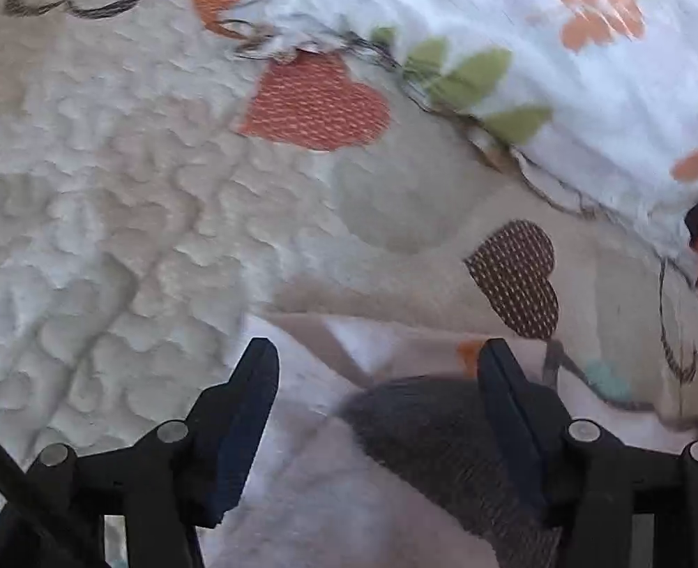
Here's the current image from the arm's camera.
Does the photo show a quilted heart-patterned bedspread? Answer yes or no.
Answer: yes
